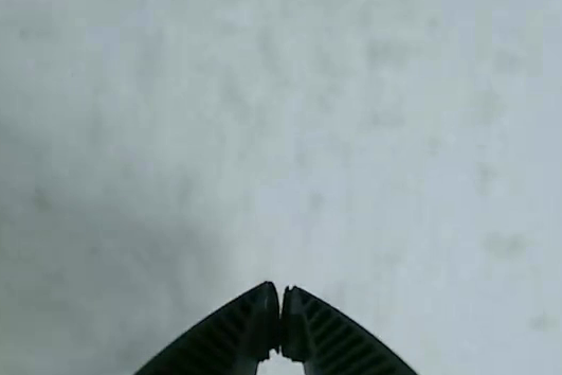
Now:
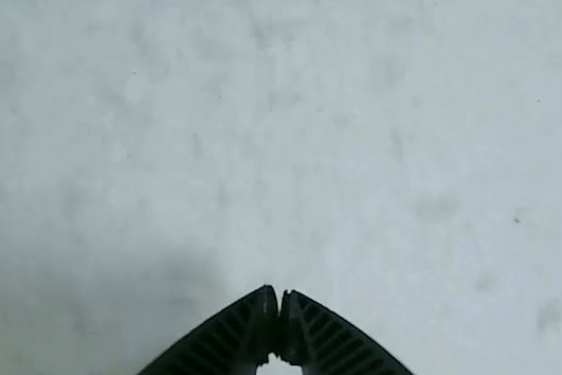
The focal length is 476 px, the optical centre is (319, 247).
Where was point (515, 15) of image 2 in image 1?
out of view
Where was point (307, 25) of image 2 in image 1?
[401, 57]
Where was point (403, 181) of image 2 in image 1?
[465, 215]
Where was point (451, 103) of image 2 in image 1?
[524, 147]
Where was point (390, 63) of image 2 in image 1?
[472, 101]
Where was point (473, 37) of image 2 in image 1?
[557, 87]
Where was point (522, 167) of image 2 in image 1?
out of view
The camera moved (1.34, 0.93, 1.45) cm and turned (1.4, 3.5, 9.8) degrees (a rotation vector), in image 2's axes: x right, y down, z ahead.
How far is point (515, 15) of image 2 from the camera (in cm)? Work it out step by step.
Match in image 1: out of view, so can't triangulate
Depth by eye ≈ 22.7 cm
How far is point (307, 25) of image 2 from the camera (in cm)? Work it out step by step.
Match in image 1: (401, 57)
Lens distortion: small
Corrected for the turn = (401, 57) rotated by (-1.4, -3.5, -9.8) degrees = (339, 63)
Shift in y = 63 - 25 = 38 px
Pixels from centre = 63 - 247 = -184 px
Depth = (focal length · move down - pixels from centre · move ahead) / shift = (476 · 0.93 - (-184) · 1.45) / 38 = (442.68 - (-266.8)) / 38 = 709.48 / 38 = 18.7 cm
